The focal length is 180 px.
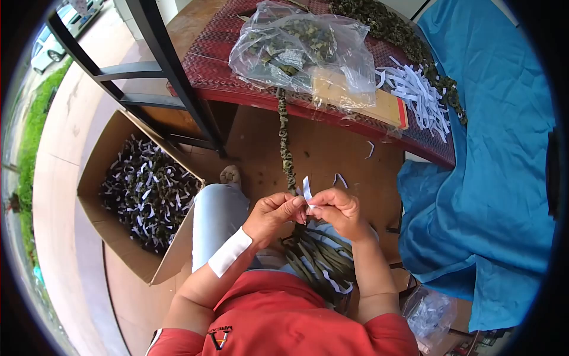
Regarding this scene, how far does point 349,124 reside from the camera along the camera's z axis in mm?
365

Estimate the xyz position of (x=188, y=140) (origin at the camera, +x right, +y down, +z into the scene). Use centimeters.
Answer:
(-40.3, -14.7, 70.8)

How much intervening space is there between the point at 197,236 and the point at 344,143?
79.7 cm

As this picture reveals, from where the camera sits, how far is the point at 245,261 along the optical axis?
285 mm

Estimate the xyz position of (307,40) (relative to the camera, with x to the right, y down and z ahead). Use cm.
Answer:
(6.5, -33.7, 36.9)

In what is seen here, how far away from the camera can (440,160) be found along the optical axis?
39.5 cm

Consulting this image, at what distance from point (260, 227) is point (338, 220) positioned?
0.12 meters

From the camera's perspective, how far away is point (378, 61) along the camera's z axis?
0.40 m

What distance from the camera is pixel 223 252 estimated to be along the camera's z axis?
10.84 inches

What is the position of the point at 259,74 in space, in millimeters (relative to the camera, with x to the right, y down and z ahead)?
(-45, -203, 333)

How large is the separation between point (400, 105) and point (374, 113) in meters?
0.10

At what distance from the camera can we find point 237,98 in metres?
0.35

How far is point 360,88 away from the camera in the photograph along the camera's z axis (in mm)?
307

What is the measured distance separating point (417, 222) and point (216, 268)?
29.34 inches

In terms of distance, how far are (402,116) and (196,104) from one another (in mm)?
489

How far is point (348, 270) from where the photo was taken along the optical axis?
0.40 meters

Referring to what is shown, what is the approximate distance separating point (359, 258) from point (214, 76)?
18.31 inches

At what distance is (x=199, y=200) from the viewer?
39.4cm
